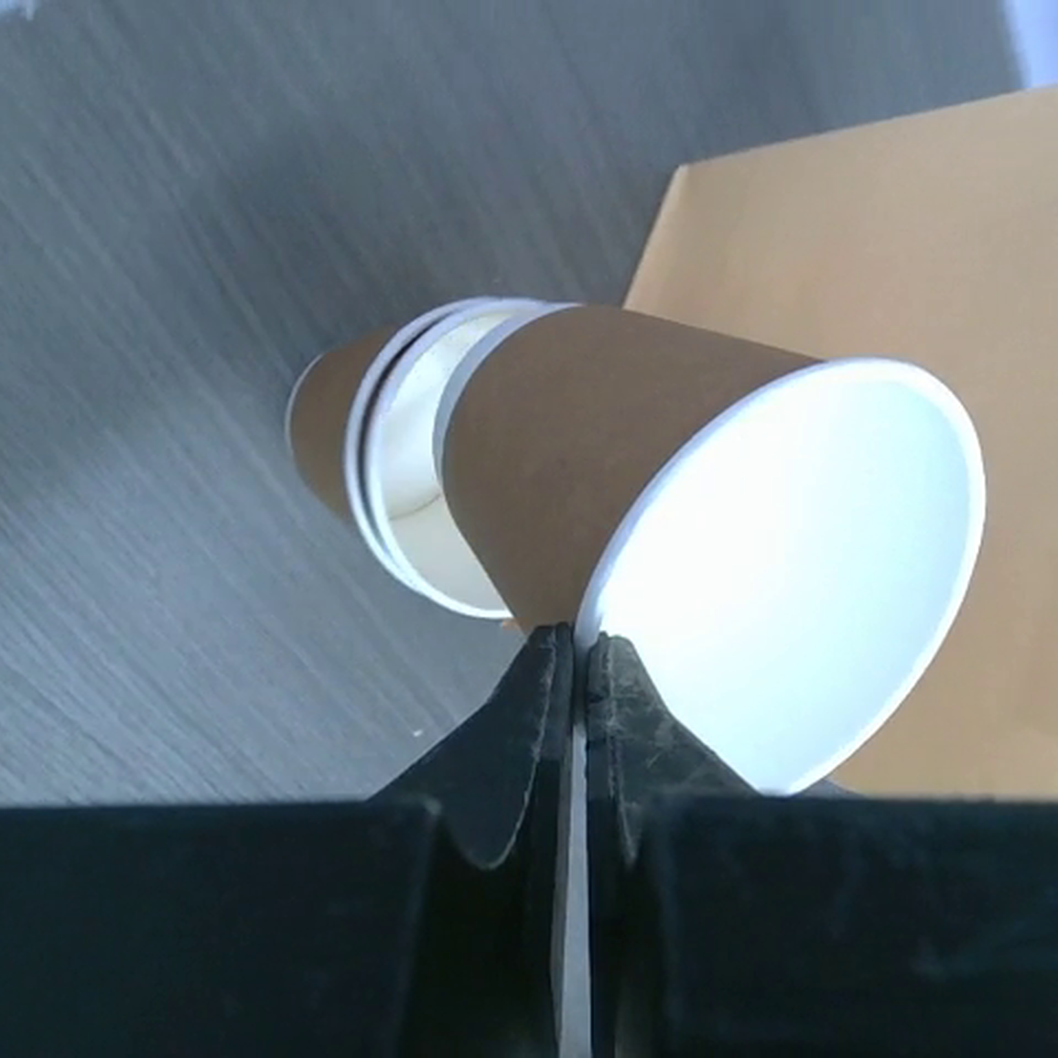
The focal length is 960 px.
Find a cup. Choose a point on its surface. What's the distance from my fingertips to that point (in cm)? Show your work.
Where the fingertips would meet: pixel (574, 649), depth ≈ 14.9 cm
Cup: pixel (717, 494), depth ≈ 19.6 cm
Ahead = object depth − fingertip depth = 19.6 − 14.9 = 4.7 cm
Right of the fingertips ≈ 2.9 cm
Down from the fingertips ≈ -2.6 cm
Total distance = √(ahead² + right² + down²) = √(4.7² + 2.9² + (-2.6)²) = 6.1 cm
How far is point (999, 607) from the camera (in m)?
0.234
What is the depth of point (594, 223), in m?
0.389
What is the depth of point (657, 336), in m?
0.172
